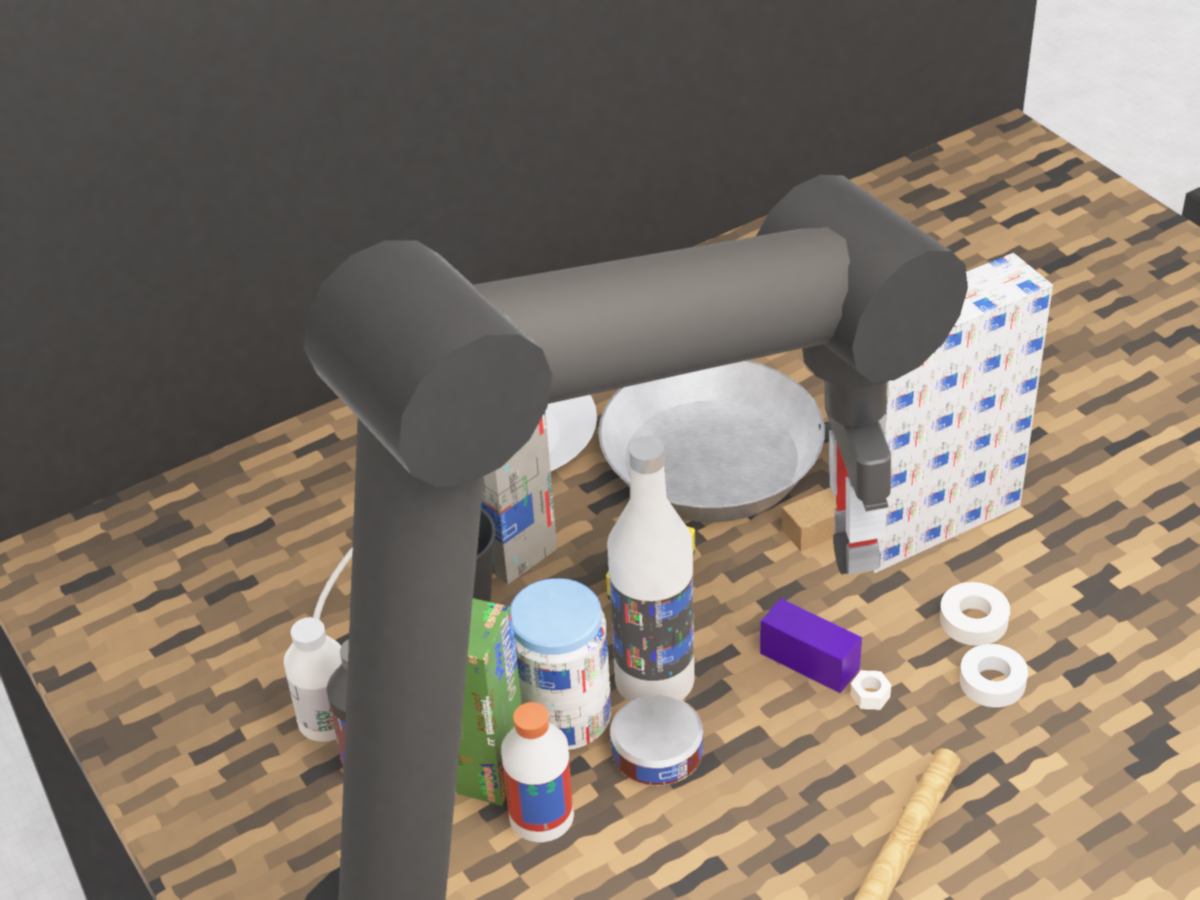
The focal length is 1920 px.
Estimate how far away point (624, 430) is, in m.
2.095
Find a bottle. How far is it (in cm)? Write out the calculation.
Position in the image: (537, 775)
Opposite edges: (504, 775), (569, 769)
Span in pixels = √((569 - 504)² + (775 - 769)²) = 65 px
Actual span ≈ 5.6 cm
Depth = focal length · actual span / span in pixels = 1920 · 5.6 / 65 = 165.4 cm
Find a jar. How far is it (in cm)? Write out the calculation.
Position in the image: (563, 656)
Opposite edges: (554, 579), (573, 748)
Span in pixels = √((573 - 554)² + (748 - 579)²) = 170 px
Actual span ≈ 16.3 cm
Depth = focal length · actual span / span in pixels = 1920 · 16.3 / 170 = 184.1 cm
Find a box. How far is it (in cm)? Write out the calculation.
Position in the image: (810, 519)
Opposite edges: (803, 498), (820, 542)
Span in pixels = √((820 - 803)² + (542 - 498)²) = 47 px
Actual span ≈ 4.8 cm
Depth = focal length · actual span / span in pixels = 1920 · 4.8 / 47 = 196.1 cm
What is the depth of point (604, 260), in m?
2.288
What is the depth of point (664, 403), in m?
2.133
